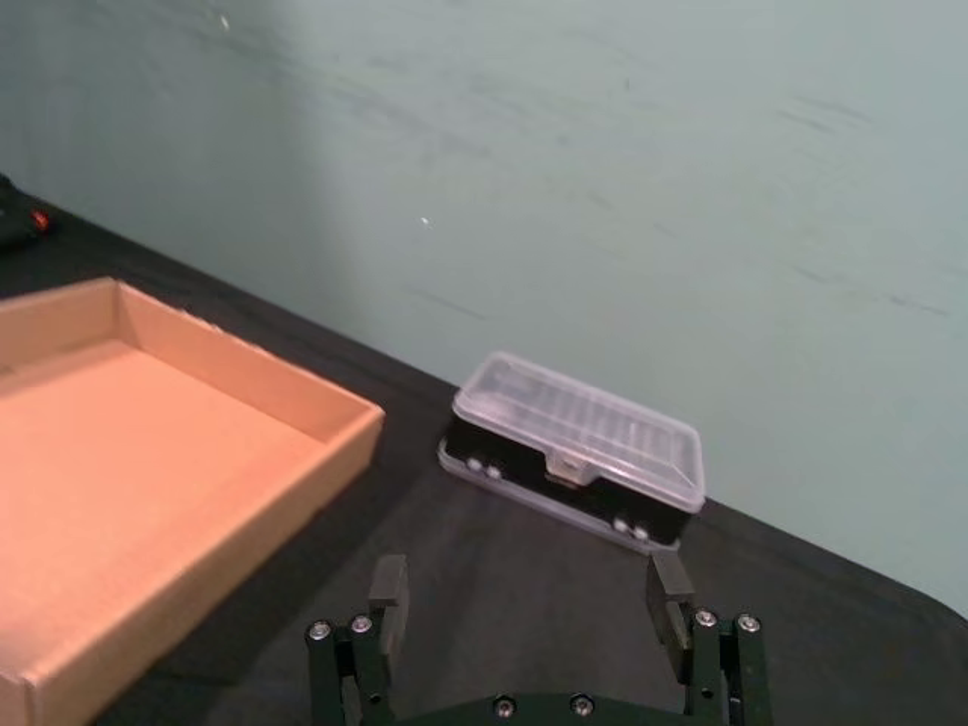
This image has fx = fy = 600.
Q: If you measured the box at x=583, y=454 with a tape, what would you get along its longest side? No need to be exact.
A: 154 mm
